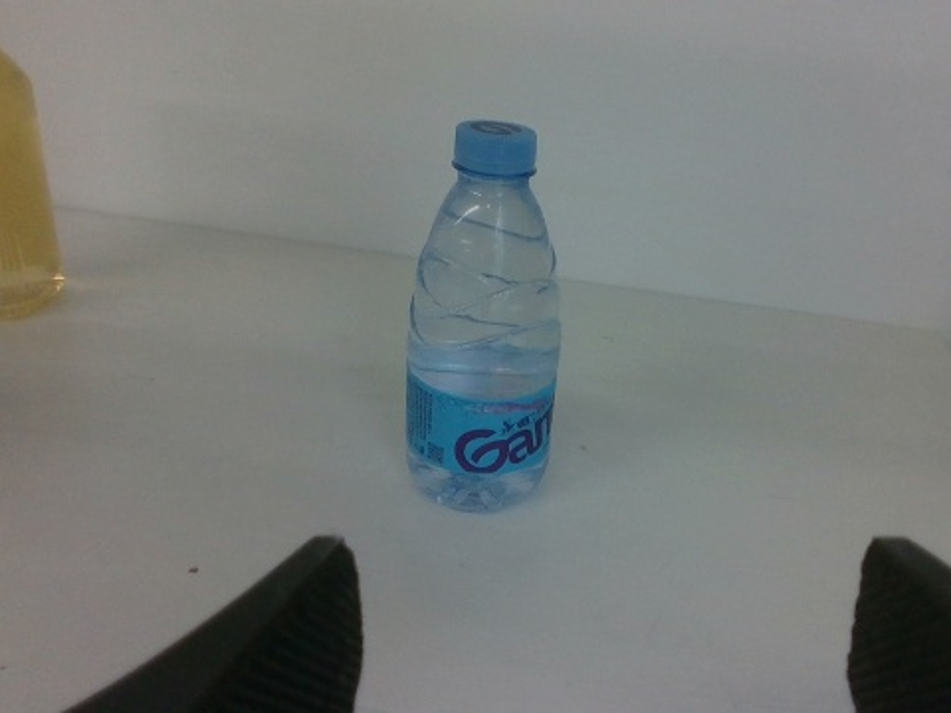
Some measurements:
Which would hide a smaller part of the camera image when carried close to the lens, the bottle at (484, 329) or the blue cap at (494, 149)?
The blue cap
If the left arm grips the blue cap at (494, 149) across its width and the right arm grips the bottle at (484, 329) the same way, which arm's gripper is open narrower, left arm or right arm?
Left arm
